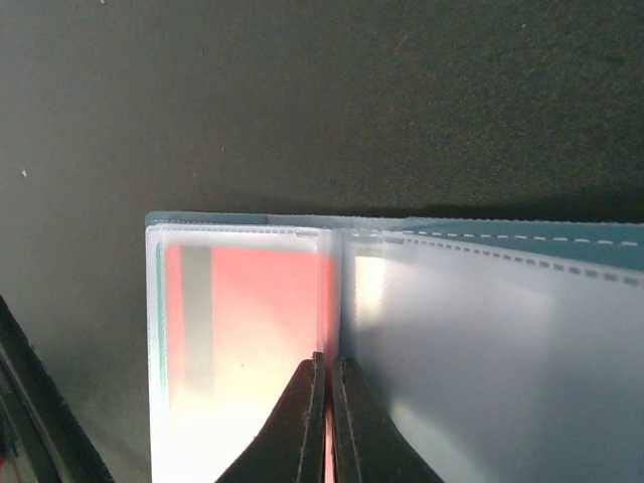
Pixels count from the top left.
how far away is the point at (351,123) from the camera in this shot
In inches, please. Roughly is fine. 4 inches
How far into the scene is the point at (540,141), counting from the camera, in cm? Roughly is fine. 7 centimetres
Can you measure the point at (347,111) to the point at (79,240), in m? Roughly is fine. 0.17 metres
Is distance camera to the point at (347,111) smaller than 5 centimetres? no
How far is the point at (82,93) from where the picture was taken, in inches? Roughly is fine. 7 inches
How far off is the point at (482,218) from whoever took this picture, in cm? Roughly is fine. 8 centimetres
